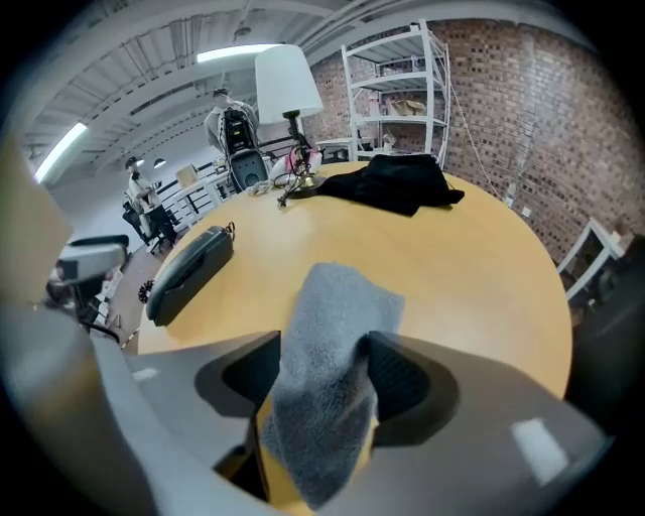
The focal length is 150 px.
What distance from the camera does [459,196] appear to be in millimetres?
242

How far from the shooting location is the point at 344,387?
8.4cm

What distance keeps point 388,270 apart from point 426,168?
402mm

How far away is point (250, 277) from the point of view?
0.694ft

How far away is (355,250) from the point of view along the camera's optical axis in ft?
0.726

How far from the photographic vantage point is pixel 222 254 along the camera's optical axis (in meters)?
0.228

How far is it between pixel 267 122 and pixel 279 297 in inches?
16.55

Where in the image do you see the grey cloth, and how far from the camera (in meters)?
(327, 353), 0.090 meters

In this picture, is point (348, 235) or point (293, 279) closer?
point (293, 279)

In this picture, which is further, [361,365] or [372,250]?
[372,250]

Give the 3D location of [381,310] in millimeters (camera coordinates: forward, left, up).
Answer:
(106, -43, -40)

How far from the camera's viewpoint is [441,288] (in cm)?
15.2

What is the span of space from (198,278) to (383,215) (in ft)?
1.137

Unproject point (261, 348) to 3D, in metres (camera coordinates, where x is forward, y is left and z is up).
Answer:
(0.068, 0.032, -0.047)

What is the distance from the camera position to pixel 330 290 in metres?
0.104

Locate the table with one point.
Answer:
(484, 272)

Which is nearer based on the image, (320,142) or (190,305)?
(190,305)

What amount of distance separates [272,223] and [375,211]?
0.734 ft

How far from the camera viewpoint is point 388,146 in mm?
1822
